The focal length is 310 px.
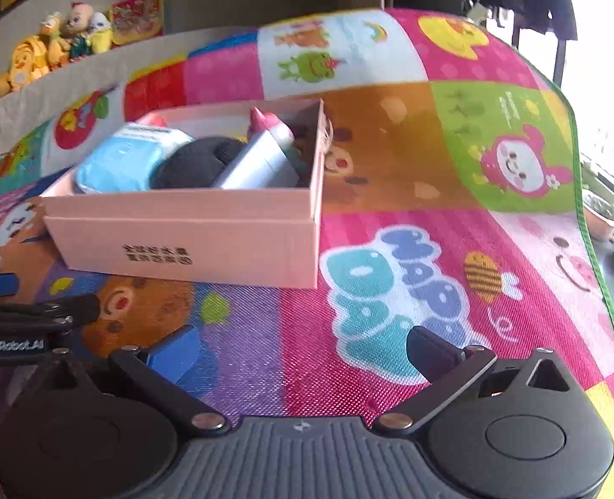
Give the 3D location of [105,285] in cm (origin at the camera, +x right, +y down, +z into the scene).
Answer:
(-14.8, 2.6, 19.9)

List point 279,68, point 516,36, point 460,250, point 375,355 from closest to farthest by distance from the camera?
point 375,355 < point 460,250 < point 279,68 < point 516,36

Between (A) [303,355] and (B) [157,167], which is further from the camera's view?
(B) [157,167]

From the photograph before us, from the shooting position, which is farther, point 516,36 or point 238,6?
point 516,36

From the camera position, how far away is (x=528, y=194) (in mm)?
302

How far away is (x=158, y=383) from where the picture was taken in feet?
0.220

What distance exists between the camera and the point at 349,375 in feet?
0.495

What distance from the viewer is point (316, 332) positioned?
17.2 centimetres

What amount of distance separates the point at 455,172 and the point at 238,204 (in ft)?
0.887

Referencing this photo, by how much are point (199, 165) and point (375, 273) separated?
0.138 metres

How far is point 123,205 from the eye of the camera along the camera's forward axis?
0.547 ft

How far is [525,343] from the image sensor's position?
15.7 cm

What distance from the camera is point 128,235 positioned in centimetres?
17.9

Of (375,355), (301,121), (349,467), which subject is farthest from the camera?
(301,121)

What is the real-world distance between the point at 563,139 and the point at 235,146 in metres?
0.426

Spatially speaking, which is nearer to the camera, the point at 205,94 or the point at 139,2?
the point at 205,94

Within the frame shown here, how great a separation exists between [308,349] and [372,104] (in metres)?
0.296

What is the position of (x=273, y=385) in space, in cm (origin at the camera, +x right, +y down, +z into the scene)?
(-1.6, 6.7, 14.7)

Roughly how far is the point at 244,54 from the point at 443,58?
26.1cm

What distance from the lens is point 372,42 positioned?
34.4cm

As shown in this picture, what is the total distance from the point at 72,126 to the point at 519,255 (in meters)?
0.609

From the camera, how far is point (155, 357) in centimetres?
8.7

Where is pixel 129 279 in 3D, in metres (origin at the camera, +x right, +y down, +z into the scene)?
(-0.127, 0.022, 0.203)
